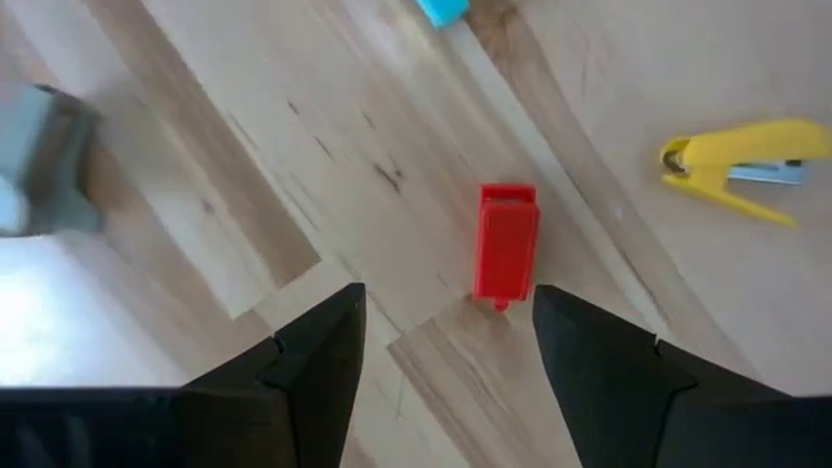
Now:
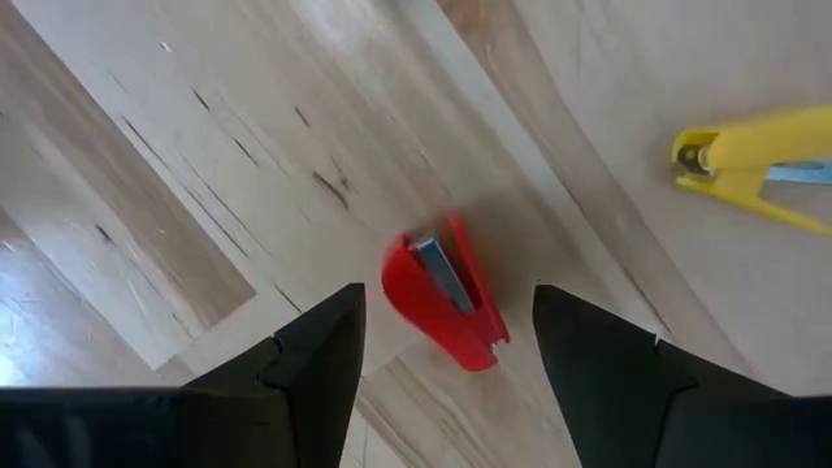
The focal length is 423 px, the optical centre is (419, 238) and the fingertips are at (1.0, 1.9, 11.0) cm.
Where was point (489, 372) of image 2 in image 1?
[507, 332]
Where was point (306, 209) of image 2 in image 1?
[366, 193]
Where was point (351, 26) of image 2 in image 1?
[411, 56]
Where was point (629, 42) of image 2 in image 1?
[626, 70]
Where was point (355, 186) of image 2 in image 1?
[406, 176]
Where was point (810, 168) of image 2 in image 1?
[766, 169]
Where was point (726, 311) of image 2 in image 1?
[707, 290]
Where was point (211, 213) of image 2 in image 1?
[291, 194]
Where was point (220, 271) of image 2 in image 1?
[294, 240]
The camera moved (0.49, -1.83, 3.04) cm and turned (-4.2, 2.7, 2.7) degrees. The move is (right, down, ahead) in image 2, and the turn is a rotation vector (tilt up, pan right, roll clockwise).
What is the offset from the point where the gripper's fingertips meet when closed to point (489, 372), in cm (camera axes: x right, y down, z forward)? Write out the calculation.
Match in image 1: (507, 332)
Lens distortion: small
Corrected for the turn = (507, 332) rotated by (4.2, -2.7, -2.7) degrees = (489, 296)
Parallax in y = 296 - 372 = -76 px
Pixels from centre = 296 - 238 = 58 px
Depth = (focal length * move down - pixels from centre * move ahead) / parallax = (423 * (-1.83) - 58 * 3.04) / (-76) = (-774.09 - 176.32) / (-76) = -950.41 / (-76) = 12.5 cm
Right of the camera = (x - centre x) * depth / focal length = (489 - 419) * 12.5 / 423 = 2.1 cm
Down from the camera = (y - centre y) * depth / focal length = (372 - 238) * 12.5 / 423 = 4.0 cm
From the fingertips = (right, down, depth) - fingertips = (2.1, 4.0, 12.5) - (1.0, 1.9, 11.0) = (1.1, 2.1, 1.5) cm
Between the fingers? no
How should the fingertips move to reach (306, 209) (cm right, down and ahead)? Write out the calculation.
Match in image 1: (366, 193)
Lens distortion: small
Corrected for the turn = (366, 193) rotated by (4.2, -2.7, -2.7) degrees = (342, 164)
Parallax in y = 164 - 209 = -45 px
Pixels from centre = 164 - 238 = -74 px
Depth = (focal length * move down - pixels from centre * move ahead) / parallax = (423 * (-1.83) - (-74) * 3.04) / (-45) = (-774.09 - (-224.96)) / (-45) = -549.13 / (-45) = 12.2 cm
Right of the camera = (x - centre x) * depth / focal length = (306 - 419) * 12.2 / 423 = -3.3 cm
Down from the camera = (y - centre y) * depth / focal length = (209 - 238) * 12.2 / 423 = -0.8 cm
From the fingertips = (right, down, depth) - fingertips = (-3.3, -0.8, 12.2) - (1.0, 1.9, 11.0) = (-4.3, -2.7, 1.2) cm
Between the fingers? no
